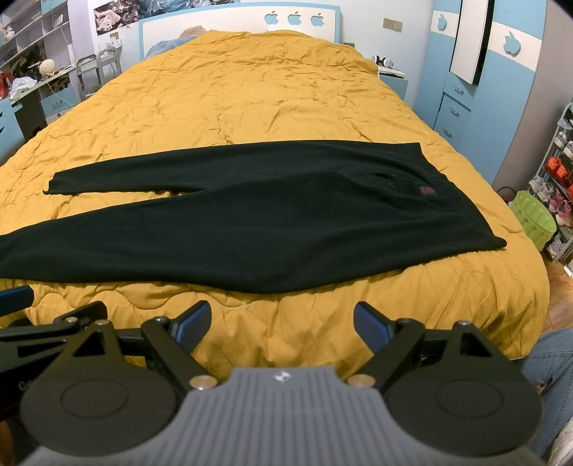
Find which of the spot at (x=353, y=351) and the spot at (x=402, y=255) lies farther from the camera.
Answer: The spot at (x=402, y=255).
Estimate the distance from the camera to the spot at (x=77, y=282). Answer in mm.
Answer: 288 millimeters.
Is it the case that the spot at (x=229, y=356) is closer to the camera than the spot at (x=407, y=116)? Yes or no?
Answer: Yes.
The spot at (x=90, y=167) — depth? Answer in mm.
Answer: 531 millimeters.
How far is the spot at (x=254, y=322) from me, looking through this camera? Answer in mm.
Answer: 289 millimeters.
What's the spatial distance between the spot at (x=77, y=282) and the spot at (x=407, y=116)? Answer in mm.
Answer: 987 millimeters.
